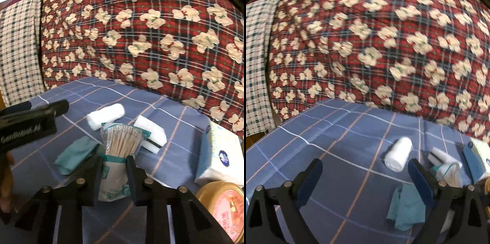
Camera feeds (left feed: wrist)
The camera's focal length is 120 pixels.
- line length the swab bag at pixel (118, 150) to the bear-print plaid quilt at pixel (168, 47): 30.7 cm
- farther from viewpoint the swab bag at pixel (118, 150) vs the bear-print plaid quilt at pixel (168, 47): The bear-print plaid quilt
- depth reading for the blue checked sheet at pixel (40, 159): 15.0 cm
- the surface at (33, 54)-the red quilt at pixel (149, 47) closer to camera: The red quilt at pixel (149, 47)
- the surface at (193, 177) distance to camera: 14.6 cm
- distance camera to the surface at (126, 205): 11.4 cm
